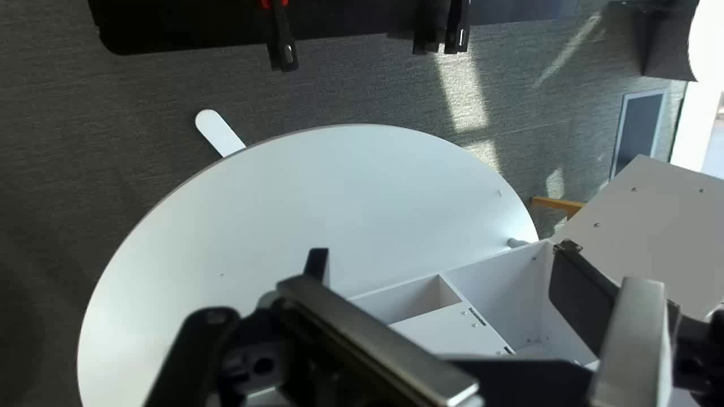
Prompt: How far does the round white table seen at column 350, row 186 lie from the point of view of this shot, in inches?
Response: 29.1

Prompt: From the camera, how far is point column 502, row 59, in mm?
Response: 1513

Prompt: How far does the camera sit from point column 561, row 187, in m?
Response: 1.816

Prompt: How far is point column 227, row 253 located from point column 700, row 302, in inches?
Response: 29.4

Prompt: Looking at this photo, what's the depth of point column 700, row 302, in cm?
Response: 61.7

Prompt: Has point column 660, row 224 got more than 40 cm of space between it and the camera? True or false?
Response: true

